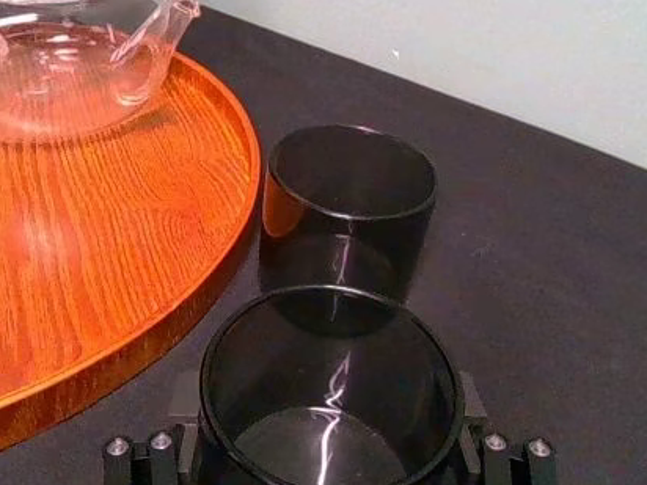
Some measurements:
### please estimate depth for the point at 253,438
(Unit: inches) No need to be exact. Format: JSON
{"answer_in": 7}

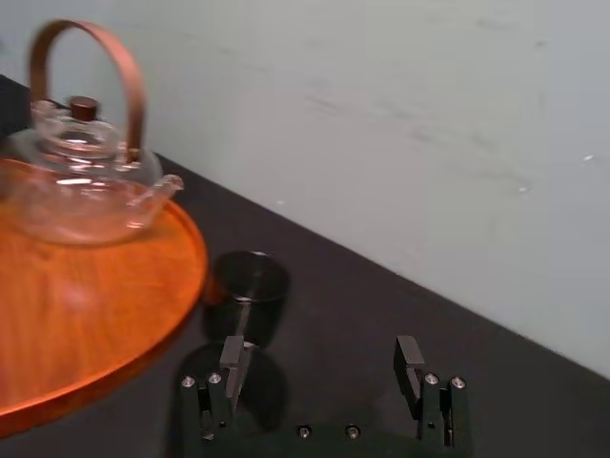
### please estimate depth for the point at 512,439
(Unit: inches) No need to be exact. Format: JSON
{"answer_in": 12}

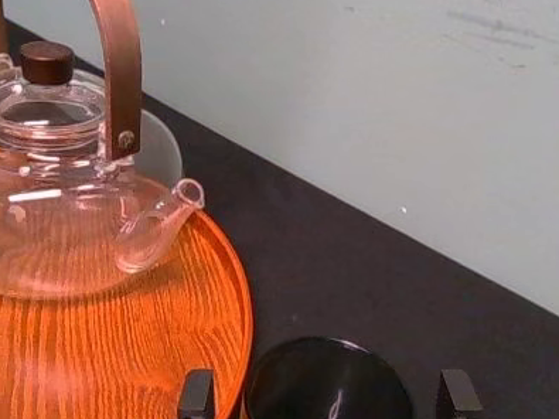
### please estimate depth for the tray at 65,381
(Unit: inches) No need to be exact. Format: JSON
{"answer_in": 11}

